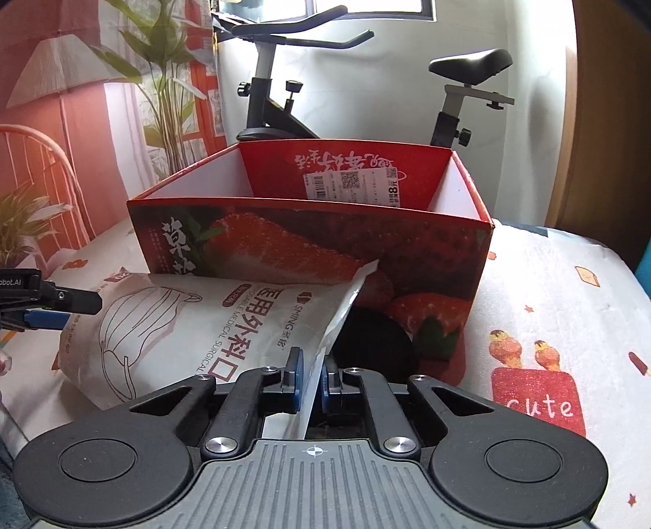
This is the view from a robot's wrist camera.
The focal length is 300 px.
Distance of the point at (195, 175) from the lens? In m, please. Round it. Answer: 0.33m
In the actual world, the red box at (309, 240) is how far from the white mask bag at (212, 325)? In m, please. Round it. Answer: 0.08m
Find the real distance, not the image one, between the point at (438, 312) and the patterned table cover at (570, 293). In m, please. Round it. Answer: 0.25m
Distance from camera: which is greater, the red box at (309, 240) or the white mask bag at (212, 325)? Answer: the red box
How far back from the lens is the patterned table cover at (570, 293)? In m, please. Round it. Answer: 0.28m
